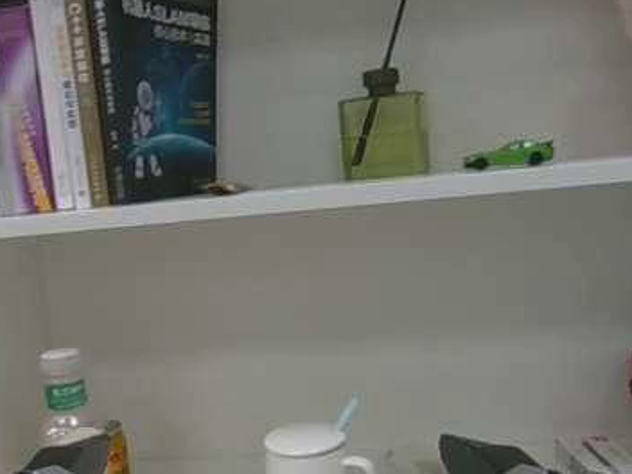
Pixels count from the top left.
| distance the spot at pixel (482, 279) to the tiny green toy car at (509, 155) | 0.088 metres. |
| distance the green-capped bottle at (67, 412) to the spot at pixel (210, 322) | 0.095 metres. |
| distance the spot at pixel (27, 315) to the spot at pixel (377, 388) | 0.176 metres. |
